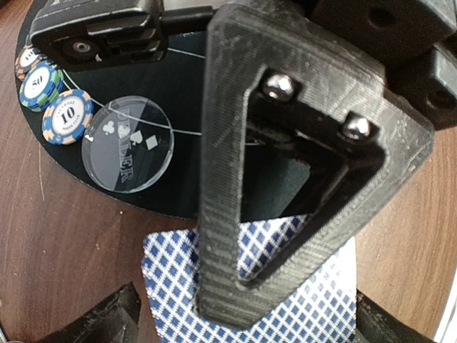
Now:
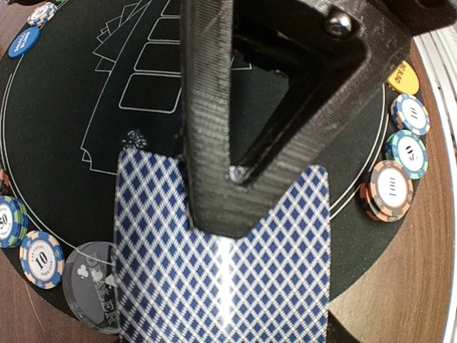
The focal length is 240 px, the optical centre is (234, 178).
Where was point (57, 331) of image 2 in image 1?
[58, 198]
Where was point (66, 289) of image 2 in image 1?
[85, 146]
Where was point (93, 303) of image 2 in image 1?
[112, 159]
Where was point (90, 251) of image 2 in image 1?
[124, 107]
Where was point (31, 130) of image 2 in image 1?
hidden
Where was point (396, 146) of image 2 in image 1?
hidden
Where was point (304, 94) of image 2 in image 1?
moved
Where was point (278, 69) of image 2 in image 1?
moved
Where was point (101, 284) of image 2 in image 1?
[126, 139]
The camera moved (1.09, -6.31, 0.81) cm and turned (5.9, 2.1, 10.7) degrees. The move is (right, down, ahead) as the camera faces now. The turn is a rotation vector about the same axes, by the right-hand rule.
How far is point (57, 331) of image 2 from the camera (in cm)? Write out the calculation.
In image 1: (58, 198)
Lens distortion: too large to triangulate
Depth by eye ~ 12.0 cm
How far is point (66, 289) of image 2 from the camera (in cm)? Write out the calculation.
In image 1: (85, 146)
Lens distortion: too large to triangulate
Depth by eye ~ 12.0 cm
